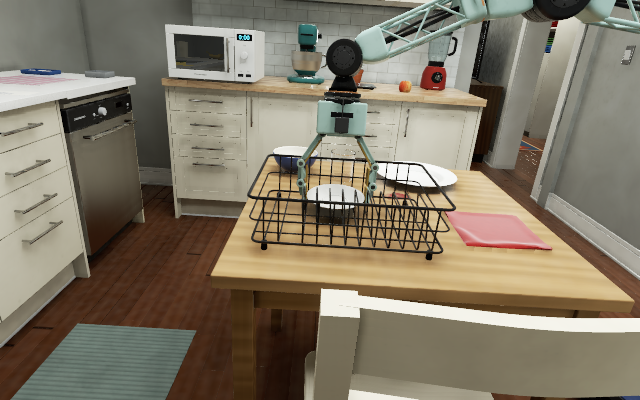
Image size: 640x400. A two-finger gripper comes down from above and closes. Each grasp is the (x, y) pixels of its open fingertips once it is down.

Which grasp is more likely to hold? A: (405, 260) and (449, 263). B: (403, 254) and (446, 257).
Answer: B

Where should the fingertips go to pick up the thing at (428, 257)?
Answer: [[404, 256], [445, 256]]

